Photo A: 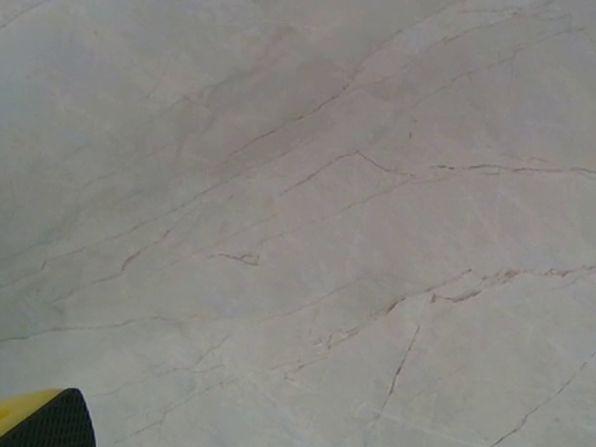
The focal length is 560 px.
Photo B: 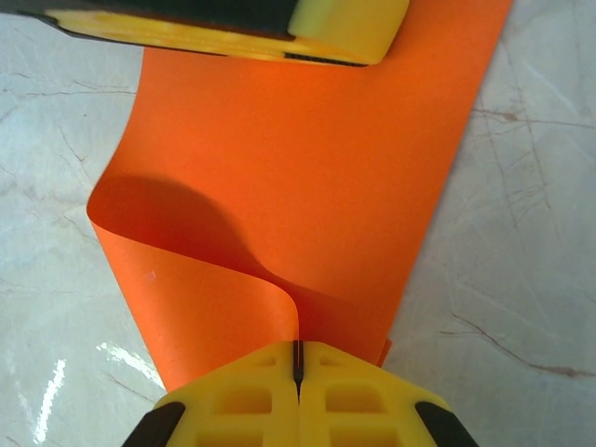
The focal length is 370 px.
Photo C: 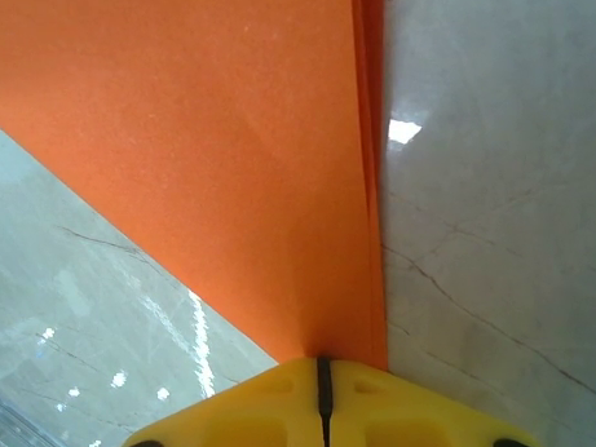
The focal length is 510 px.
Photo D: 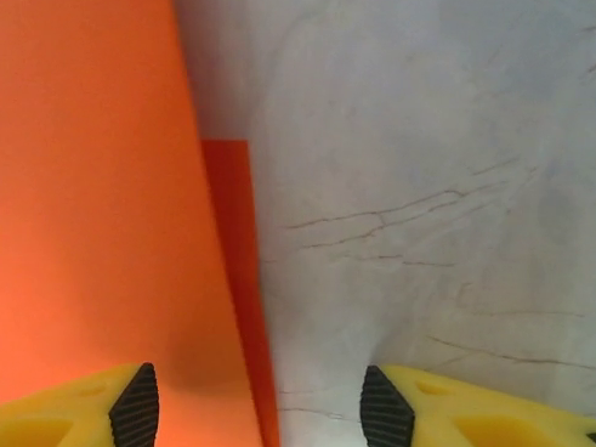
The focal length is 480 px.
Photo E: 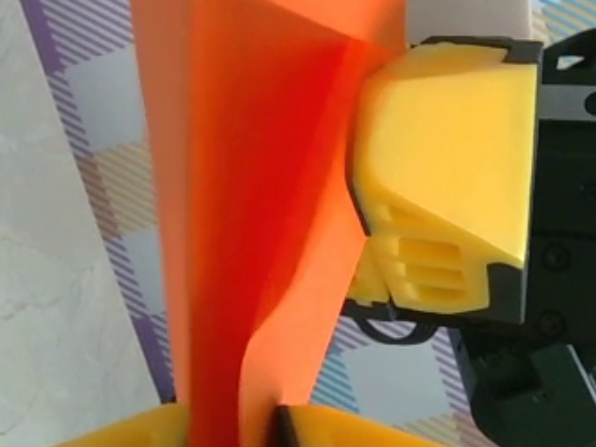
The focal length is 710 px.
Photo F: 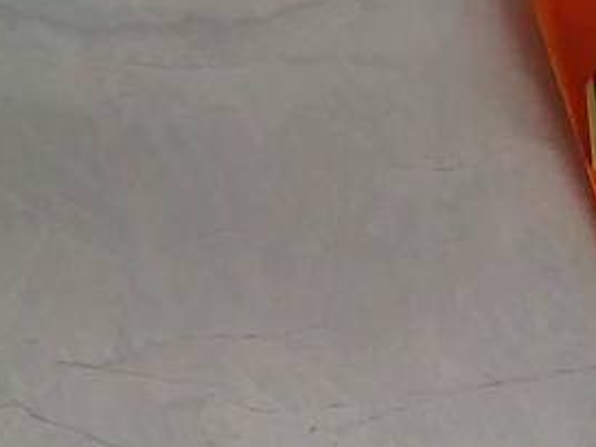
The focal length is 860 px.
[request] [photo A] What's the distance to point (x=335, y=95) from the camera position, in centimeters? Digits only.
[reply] 24.8
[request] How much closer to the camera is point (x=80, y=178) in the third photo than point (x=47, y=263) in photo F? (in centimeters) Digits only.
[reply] 14.9
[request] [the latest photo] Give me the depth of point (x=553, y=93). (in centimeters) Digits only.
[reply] 35.8
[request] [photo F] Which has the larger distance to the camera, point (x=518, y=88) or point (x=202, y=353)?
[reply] point (x=518, y=88)
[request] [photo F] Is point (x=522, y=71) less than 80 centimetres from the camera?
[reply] yes
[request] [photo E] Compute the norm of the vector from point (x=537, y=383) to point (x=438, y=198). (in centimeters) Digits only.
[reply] 17.5
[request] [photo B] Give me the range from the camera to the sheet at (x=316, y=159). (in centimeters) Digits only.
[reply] 8.8
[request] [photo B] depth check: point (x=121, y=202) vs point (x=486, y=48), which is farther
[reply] point (x=121, y=202)
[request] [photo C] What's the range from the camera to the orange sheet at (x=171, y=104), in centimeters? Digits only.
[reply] 7.2
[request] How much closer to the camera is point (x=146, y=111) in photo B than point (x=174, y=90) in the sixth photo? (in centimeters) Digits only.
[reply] 17.3
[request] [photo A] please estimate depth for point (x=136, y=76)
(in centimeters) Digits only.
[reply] 26.1
